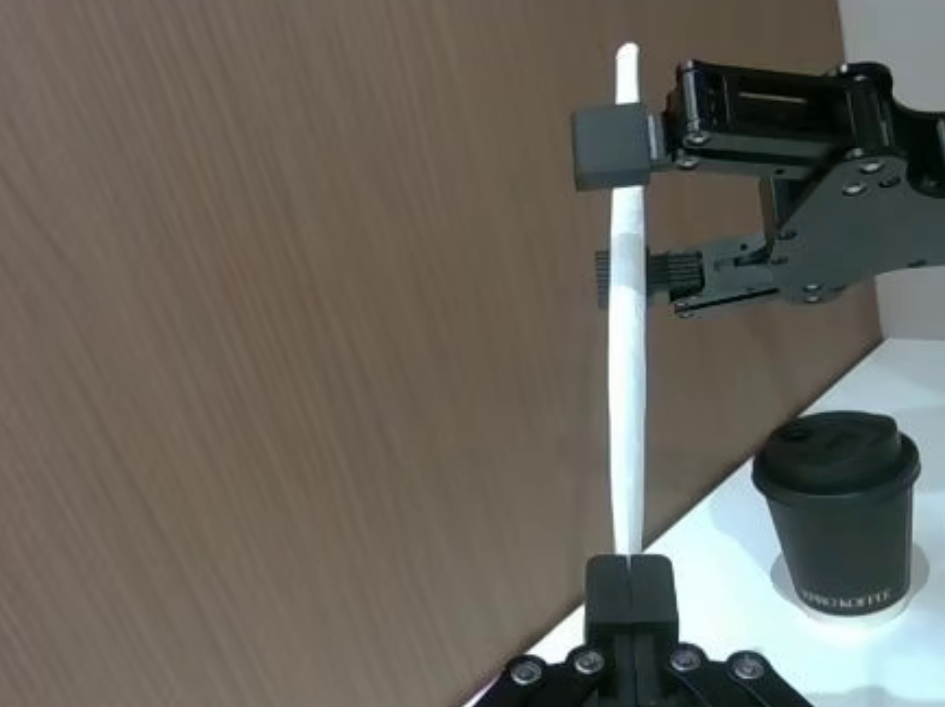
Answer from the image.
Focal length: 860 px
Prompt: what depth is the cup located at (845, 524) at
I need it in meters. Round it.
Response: 0.45

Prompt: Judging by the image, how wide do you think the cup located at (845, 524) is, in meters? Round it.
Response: 0.07

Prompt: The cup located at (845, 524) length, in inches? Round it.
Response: 5

